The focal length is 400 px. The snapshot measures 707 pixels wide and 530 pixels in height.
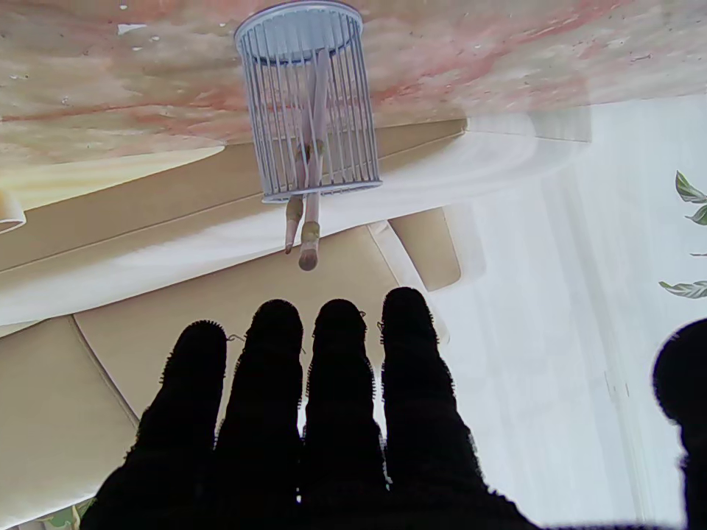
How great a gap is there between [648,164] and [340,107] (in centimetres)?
79.0

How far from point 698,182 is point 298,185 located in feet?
3.118

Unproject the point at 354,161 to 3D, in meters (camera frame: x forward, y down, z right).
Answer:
(0.253, -0.065, 0.001)

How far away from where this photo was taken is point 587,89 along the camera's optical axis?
569 millimetres

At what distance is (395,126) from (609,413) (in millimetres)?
632

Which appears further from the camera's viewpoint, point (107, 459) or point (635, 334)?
point (635, 334)

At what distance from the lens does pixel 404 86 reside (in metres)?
0.411

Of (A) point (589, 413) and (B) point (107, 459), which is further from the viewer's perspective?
(A) point (589, 413)

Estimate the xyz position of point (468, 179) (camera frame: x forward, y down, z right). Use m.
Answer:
(0.649, -0.138, 0.184)

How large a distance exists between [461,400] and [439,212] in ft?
0.971

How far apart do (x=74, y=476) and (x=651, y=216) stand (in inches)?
40.38

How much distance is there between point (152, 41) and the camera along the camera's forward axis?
0.232m

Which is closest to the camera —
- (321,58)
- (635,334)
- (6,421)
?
(321,58)

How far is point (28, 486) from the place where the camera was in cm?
45.7

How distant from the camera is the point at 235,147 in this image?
0.540 metres

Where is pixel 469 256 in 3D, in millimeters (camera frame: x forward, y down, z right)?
(643, -14, 184)

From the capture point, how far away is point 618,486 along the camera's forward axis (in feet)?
2.418

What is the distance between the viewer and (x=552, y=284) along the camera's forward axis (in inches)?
27.39

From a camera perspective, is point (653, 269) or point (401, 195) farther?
point (653, 269)

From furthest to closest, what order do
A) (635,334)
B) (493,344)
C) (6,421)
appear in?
1. (635,334)
2. (493,344)
3. (6,421)

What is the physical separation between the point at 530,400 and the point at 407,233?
1.150ft

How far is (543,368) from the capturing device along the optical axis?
684 millimetres

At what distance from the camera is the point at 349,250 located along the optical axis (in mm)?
585
